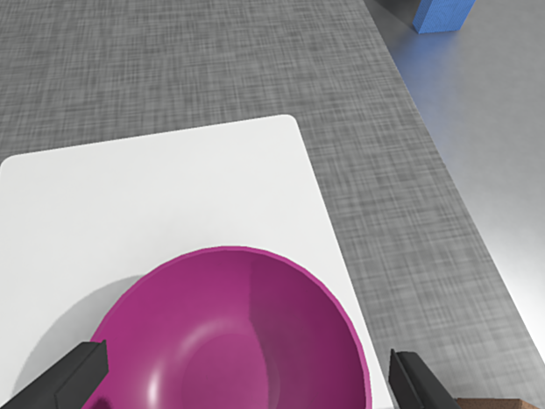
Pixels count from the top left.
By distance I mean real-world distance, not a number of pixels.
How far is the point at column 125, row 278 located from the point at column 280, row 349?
11.7 cm

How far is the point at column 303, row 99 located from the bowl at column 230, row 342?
22.6 cm

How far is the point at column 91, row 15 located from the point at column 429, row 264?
42.9 cm

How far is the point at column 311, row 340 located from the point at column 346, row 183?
13.0 cm

